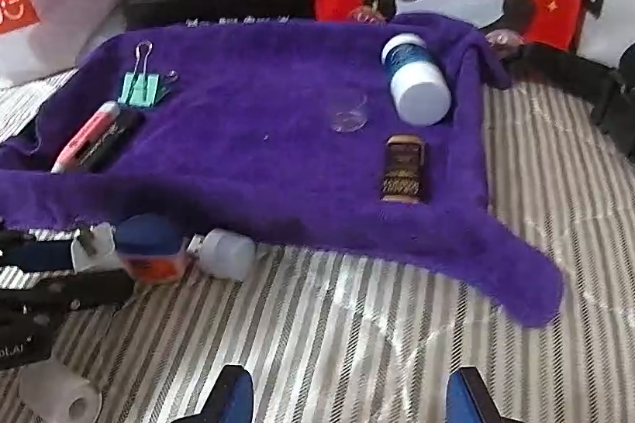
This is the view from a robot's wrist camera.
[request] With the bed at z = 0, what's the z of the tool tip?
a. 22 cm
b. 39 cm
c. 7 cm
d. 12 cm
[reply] c.
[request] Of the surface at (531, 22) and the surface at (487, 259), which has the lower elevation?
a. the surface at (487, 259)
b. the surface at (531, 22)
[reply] a.
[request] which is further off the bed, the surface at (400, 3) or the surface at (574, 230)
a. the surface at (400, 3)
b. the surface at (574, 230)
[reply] a.
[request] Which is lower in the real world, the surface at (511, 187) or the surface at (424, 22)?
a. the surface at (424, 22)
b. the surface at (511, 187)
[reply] b.
